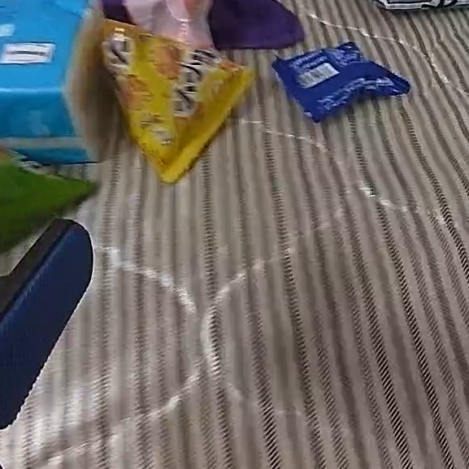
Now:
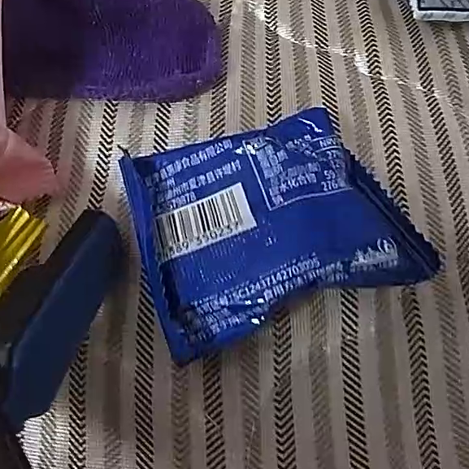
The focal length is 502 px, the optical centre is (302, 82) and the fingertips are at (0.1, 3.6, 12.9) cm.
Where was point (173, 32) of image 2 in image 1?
[282, 18]
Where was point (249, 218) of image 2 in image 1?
[334, 71]
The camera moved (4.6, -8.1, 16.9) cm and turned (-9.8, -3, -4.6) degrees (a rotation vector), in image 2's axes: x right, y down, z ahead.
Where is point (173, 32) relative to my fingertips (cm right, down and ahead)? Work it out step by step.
Match in image 1: (282, 18)
Lens distortion: small
Corrected for the turn = (282, 18) rotated by (9.8, 3, 4.6) degrees = (317, -72)
Parallax in x = 317 − 173 = 144 px
Pixels from centre = 317 − 302 = 15 px
Depth = (focal length × move right − pixels from centre × move ahead) ÷ parallax = (502 × 4.6 − 15 × 16.9) ÷ 144 = (2309.2 − 253.5) ÷ 144 = 2055.7 ÷ 144 = 14.3 cm
Right of the camera = (x − centre x) × depth ÷ focal length = (173 − 302) × 14.3 ÷ 502 = -3.7 cm
Down from the camera = (y − centre y) × depth ÷ focal length = (32 − 82) × 14.3 ÷ 502 = -1.4 cm
Offset = (right, down, depth) − fingertips = (-3.7, -1.4, 14.3) − (0.1, 3.6, 12.9) = (-3.8, -5.0, 1.4) cm
Is that point where the fingertips would close? no
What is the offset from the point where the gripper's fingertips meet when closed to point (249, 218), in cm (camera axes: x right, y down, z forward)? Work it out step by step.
Match in image 1: (334, 71)
Lens distortion: small
Corrected for the turn = (334, 71) rotated by (9.8, 3, 4.6) degrees = (366, -13)
Parallax in y = -13 − 218 = -231 px
Pixels from centre = -13 − 82 = -95 px
Depth = (focal length × move down − pixels from centre × move ahead) ÷ parallax = (502 × (-8.1) − (-95) × 16.9) ÷ (-231) = (-4066.2 − (-1605.5)) ÷ (-231) = -2460.7 ÷ (-231) = 10.7 cm
Right of the camera ≈ -1.2 cm
Down from the camera ≈ 3.0 cm
Offset = (right, down, depth) − fingertips = (-1.2, 3.0, 10.7) − (0.1, 3.6, 12.9) = (-1.3, -0.6, -2.2) cm
Is that point where the fingertips would close? maybe
